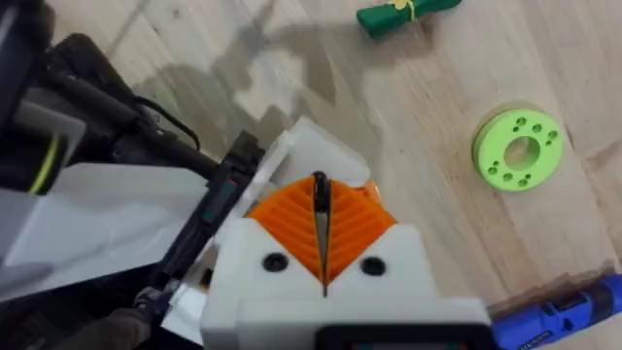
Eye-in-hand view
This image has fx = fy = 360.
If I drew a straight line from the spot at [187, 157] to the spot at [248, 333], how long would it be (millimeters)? 138
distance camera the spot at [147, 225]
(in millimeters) 181
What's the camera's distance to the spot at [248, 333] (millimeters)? 102
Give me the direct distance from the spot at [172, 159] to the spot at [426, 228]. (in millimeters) 316
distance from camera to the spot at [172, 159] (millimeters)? 209
